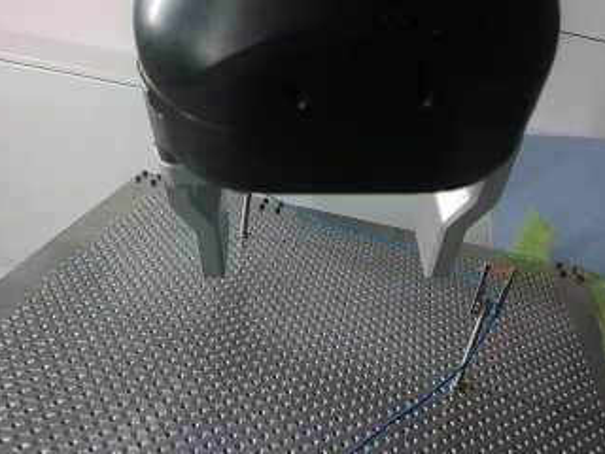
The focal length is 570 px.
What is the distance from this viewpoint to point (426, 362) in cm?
72.3

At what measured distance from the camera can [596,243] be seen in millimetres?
1154

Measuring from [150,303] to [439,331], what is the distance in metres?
0.390

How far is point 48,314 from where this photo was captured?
0.685 meters

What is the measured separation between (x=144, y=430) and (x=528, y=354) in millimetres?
503

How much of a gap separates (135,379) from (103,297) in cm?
15.9

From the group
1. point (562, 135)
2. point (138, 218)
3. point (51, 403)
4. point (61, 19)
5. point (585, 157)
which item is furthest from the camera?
point (61, 19)

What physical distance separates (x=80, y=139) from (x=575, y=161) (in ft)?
4.272

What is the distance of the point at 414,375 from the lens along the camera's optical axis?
0.697 metres

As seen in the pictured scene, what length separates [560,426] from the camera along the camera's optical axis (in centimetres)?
65.7

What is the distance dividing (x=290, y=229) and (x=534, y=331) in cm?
40.9

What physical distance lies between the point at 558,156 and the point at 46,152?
4.576ft

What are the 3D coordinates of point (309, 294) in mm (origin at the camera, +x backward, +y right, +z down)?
(-815, 9, 96)

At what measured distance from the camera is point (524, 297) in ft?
2.953

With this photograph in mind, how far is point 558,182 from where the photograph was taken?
4.213 feet

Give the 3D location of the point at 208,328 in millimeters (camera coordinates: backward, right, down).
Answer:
(-712, -117, 127)

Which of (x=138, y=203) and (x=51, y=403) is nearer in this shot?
(x=51, y=403)

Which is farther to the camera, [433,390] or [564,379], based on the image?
[564,379]

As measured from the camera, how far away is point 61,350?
2.084 feet

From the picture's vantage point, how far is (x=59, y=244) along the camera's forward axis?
0.825m

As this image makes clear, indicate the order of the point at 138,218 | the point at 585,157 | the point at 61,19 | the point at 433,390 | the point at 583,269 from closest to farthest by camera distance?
1. the point at 433,390
2. the point at 138,218
3. the point at 583,269
4. the point at 585,157
5. the point at 61,19

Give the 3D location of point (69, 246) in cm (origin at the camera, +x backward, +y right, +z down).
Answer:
(-82.6, -34.0, 2.9)

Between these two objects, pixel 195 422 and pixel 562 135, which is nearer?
pixel 195 422
